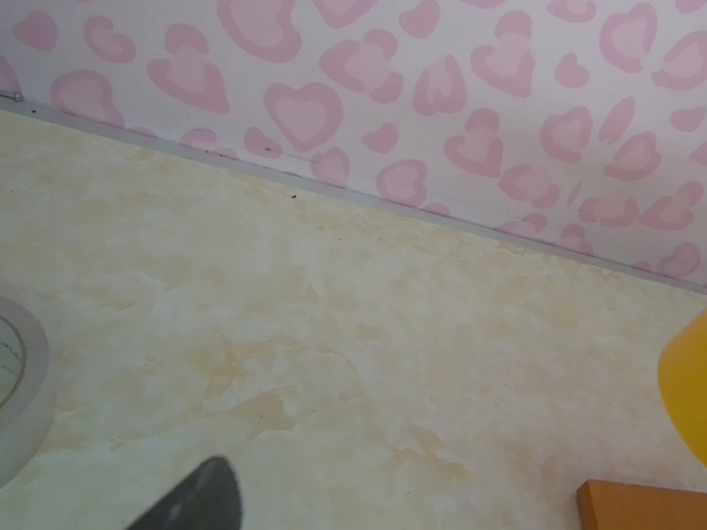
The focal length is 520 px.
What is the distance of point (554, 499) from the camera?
0.378 m

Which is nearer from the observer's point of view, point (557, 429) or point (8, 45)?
point (557, 429)

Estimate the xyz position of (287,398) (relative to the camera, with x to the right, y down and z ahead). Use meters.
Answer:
(-0.039, 0.083, 0.393)

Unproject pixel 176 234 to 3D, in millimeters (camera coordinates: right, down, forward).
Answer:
(-133, -26, 463)

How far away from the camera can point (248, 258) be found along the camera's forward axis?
18.25 inches

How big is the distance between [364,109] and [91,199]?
0.762ft

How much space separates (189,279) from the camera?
17.27 inches

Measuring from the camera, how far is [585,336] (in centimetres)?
49.0

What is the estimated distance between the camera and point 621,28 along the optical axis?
1.380 feet

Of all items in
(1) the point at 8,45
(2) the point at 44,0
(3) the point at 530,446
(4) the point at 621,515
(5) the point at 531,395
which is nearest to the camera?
(4) the point at 621,515

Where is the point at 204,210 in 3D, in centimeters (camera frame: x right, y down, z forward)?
(-12.0, -4.7, 48.8)

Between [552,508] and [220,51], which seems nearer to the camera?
[552,508]

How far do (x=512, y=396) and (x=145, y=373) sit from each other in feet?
0.870

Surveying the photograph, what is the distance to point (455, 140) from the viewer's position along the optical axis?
522 millimetres

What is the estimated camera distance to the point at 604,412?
43.6cm

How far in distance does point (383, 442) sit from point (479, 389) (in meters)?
0.092

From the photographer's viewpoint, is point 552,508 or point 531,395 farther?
point 531,395

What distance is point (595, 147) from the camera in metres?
0.507

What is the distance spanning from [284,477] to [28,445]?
0.132 metres

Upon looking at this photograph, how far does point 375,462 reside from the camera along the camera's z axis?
37.4 cm

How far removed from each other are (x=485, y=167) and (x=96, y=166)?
351 mm

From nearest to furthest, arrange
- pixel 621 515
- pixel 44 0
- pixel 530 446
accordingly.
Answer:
pixel 621 515 < pixel 530 446 < pixel 44 0

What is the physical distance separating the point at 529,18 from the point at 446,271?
0.238 m
